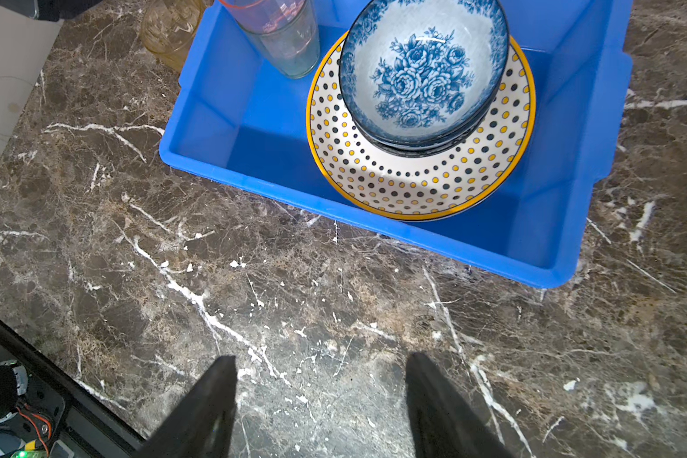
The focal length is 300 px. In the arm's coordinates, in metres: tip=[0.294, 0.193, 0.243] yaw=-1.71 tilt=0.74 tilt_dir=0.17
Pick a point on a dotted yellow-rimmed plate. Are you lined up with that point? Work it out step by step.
Dotted yellow-rimmed plate: at (415, 186)
Where the gripper would land if lowered vertically: (378, 303)
Gap right in the picture ≈ 0.044 m
Gap up in the picture ≈ 0.105 m
Picture right, in the arm's axes = (cos(yaw), sin(yaw)) = (cos(-1.71), sin(-1.71)) = (-0.139, -0.990)
Picture up, in the arm's axes = (-sin(yaw), cos(yaw)) = (0.990, -0.139)
Move = gap right · picture right + gap up · picture up = 0.044 · (-0.139, -0.990) + 0.105 · (0.990, -0.139) = (0.098, -0.058) m
Target = tip + move = (0.294, 0.193) + (0.098, -0.058) = (0.392, 0.135) m
Length of the move = √(0.098² + (-0.058)²) = 0.114 m
Lined up (within 0.02 m)? 0.114 ≥ 0.02, so no
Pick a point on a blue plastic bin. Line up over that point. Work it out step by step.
Blue plastic bin: at (356, 223)
Where the gripper would land if lowered vertically: (378, 303)
Gap right in the picture ≈ -0.006 m
Gap up in the picture ≈ 0.066 m
Picture right, in the arm's axes = (cos(yaw), sin(yaw)) = (cos(-1.71), sin(-1.71)) = (-0.139, -0.990)
Picture up, in the arm's axes = (-sin(yaw), cos(yaw)) = (0.990, -0.139)
Move = gap right · picture right + gap up · picture up = -0.006 · (-0.139, -0.990) + 0.066 · (0.990, -0.139) = (0.066, -0.003) m
Target = tip + move = (0.294, 0.193) + (0.066, -0.003) = (0.360, 0.190) m
Length of the move = √(0.066² + (-0.003)²) = 0.066 m
Lined up before moving (within 0.02 m)? 0.066 ≥ 0.02, so no
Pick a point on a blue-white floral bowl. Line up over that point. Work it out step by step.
Blue-white floral bowl: at (425, 59)
Where the gripper would land if lowered vertically: (378, 303)
Gap right in the picture ≈ 0.058 m
Gap up in the picture ≈ 0.197 m
Picture right, in the arm's axes = (cos(yaw), sin(yaw)) = (cos(-1.71), sin(-1.71)) = (-0.139, -0.990)
Picture up, in the arm's axes = (-sin(yaw), cos(yaw)) = (0.990, -0.139)
Move = gap right · picture right + gap up · picture up = 0.058 · (-0.139, -0.990) + 0.197 · (0.990, -0.139) = (0.187, -0.085) m
Target = tip + move = (0.294, 0.193) + (0.187, -0.085) = (0.481, 0.108) m
Length of the move = √(0.187² + (-0.085)²) = 0.205 m
Lined up before moving (within 0.02 m)? 0.205 ≥ 0.02, so no
